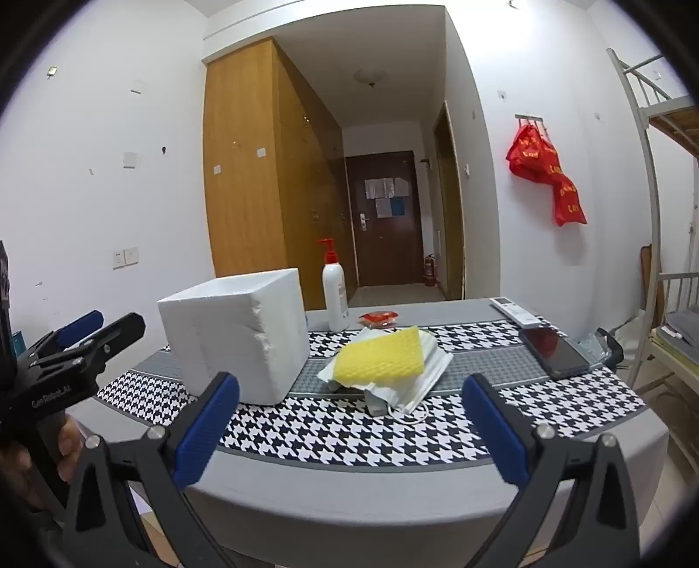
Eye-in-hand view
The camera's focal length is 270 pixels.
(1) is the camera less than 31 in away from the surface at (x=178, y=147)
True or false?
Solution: false
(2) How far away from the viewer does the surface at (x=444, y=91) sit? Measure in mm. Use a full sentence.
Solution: The distance between the lens and the surface at (x=444, y=91) is 1695 mm.
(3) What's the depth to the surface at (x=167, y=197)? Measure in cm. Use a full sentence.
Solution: The distance from the camera to the surface at (x=167, y=197) is 126.2 cm.
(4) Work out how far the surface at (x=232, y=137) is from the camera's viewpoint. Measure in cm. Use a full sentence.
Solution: From the viewpoint of this photo, the surface at (x=232, y=137) is 146.8 cm away.
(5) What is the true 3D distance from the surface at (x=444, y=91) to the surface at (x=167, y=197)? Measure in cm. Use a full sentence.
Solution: The distance of the surface at (x=444, y=91) from the surface at (x=167, y=197) is about 229.0 cm.
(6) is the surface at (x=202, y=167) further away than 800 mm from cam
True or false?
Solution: true
